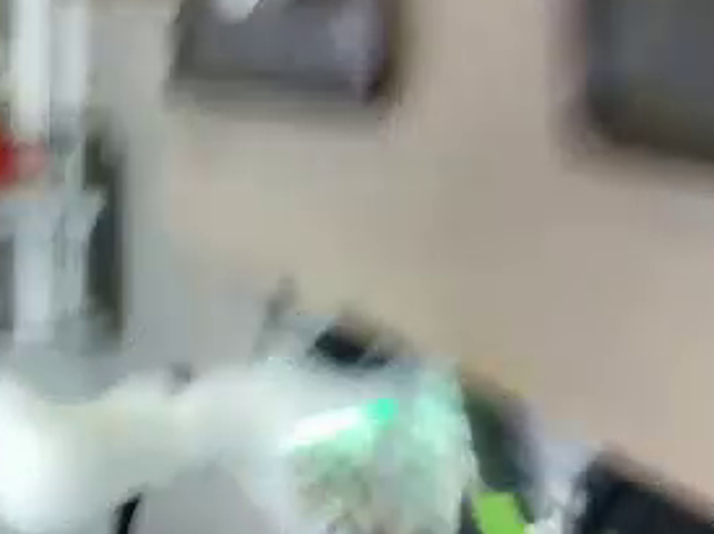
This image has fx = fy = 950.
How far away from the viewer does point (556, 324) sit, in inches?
~20.8 inches.
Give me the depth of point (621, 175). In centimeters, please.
~47.7 centimeters.
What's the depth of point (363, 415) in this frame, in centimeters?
~96.8 centimeters.
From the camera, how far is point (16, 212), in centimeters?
~427.3 centimeters.
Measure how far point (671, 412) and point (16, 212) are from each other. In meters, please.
~4.215 meters.
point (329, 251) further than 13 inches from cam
Yes.
